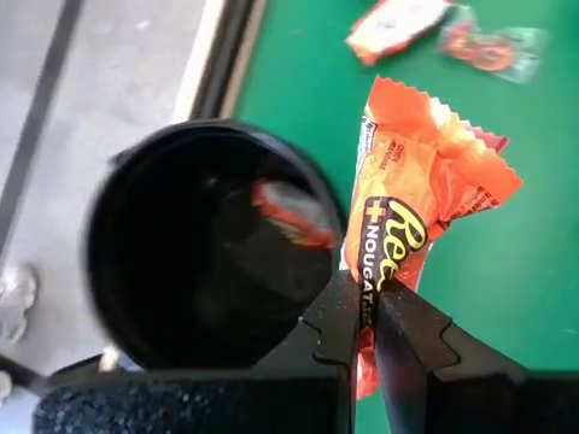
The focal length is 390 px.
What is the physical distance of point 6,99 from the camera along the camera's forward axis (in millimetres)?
1480

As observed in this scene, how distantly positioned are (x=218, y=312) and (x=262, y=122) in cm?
15.9

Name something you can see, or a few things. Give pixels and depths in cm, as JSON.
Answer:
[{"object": "orange candy pack", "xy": [421, 192], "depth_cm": 9.8}, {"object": "red-orange candy", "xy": [288, 211], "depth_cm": 29.1}]

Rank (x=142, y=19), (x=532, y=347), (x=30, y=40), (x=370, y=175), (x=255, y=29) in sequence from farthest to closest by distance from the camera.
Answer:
(x=30, y=40)
(x=142, y=19)
(x=255, y=29)
(x=532, y=347)
(x=370, y=175)

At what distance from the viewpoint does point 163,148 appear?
0.233 meters

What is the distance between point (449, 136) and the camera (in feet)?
0.325

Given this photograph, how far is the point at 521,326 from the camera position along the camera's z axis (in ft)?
0.878

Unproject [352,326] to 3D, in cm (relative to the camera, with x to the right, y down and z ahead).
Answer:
(1.2, 2.0, 7.2)

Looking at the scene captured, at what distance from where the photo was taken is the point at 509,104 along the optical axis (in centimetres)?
27.7

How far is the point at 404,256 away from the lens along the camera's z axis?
0.315 feet

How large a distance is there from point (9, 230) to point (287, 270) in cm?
149.3

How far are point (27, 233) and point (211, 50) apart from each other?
1391 millimetres

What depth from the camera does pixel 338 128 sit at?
0.312m

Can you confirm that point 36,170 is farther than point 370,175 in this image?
Yes

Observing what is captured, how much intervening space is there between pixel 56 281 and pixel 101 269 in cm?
134.3

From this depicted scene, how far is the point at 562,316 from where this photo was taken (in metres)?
0.260

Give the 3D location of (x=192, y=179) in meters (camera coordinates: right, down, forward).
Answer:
(-0.067, -0.026, 0.282)

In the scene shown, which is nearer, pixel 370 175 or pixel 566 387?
pixel 566 387
